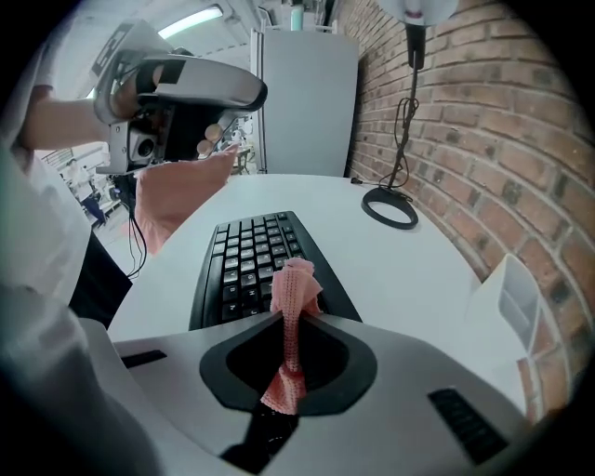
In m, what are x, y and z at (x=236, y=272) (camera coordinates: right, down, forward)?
(-0.065, 0.035, 0.144)

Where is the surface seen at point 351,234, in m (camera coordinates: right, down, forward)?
(0.094, -0.010, 0.228)

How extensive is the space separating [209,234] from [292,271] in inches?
7.54

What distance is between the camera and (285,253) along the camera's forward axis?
0.17m

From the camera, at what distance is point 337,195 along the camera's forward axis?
35.2 centimetres

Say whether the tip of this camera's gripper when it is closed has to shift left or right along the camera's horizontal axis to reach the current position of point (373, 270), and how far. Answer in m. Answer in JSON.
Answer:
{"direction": "right", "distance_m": 0.110}

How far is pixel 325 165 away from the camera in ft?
2.56

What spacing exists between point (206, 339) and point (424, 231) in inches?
15.47

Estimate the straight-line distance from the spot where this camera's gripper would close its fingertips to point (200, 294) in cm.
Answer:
9.7

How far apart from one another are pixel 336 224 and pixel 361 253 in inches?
2.98

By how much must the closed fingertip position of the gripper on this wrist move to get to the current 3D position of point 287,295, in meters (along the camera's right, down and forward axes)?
(0.001, -0.014, -0.009)

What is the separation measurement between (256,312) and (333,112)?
2.986ft

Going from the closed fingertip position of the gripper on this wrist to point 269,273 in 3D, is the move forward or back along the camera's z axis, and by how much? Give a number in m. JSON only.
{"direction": "forward", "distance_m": 0.037}

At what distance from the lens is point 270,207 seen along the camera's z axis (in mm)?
289

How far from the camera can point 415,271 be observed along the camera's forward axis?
17.0 centimetres

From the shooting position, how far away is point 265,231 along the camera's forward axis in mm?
199

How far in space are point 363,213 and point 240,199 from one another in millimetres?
291

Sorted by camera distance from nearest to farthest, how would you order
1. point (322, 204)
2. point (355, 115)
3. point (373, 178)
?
point (322, 204) < point (373, 178) < point (355, 115)

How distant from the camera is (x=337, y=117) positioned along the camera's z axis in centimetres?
59.7

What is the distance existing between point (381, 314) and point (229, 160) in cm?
72.0

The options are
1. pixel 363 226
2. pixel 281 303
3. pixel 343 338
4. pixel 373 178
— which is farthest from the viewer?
pixel 373 178

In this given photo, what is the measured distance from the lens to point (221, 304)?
0.388 feet

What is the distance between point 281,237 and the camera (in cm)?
18.8

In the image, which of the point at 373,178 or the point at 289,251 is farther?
the point at 373,178

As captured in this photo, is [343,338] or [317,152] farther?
[317,152]

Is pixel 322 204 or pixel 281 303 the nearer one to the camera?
pixel 281 303

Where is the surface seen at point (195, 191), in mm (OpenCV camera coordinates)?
(-404, -195, 476)
